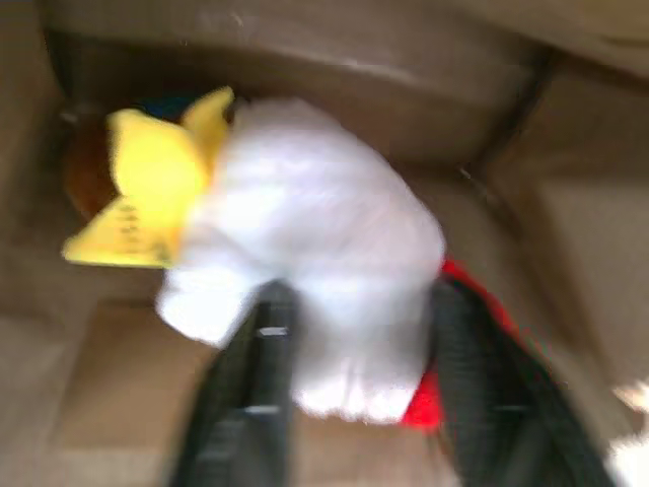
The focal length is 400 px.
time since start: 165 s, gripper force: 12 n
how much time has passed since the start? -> 165 s
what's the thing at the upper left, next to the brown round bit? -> it's a bright yellow thing with pointy ends and some dark marks on it.
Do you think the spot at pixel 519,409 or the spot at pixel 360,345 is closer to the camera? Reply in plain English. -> Looks like the spot at pixel 519,409.
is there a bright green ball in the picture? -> no, there isn't one
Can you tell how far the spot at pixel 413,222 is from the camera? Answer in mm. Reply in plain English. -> Maybe 101mm.
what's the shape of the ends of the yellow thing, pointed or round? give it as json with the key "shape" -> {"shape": "pointed"}
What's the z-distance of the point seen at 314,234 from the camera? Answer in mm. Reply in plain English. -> Estimated at 93mm.
